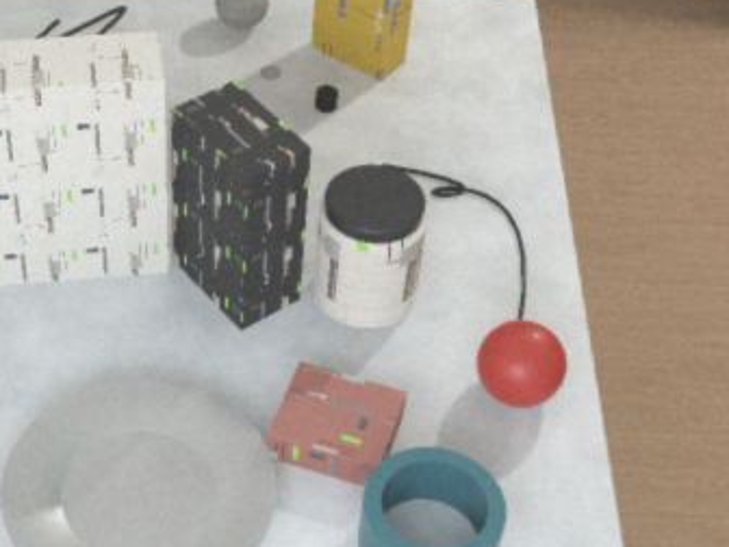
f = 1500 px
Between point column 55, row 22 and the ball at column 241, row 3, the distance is 0.6 ft.
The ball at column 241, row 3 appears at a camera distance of 4.9 ft.
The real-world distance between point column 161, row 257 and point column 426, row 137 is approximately 1.0 ft.
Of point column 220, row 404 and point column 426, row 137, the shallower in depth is point column 220, row 404.
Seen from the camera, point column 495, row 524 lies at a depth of 3.5 ft.
